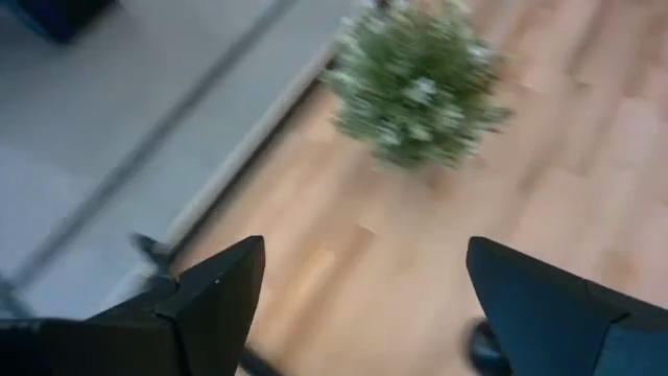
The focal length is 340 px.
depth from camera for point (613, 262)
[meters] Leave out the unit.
0.39

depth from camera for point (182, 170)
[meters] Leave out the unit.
1.70

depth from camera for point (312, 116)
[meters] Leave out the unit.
0.56

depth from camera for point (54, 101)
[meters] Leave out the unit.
2.12

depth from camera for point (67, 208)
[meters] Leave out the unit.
1.77

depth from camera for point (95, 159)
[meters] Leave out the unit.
1.86

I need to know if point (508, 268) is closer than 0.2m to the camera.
Yes

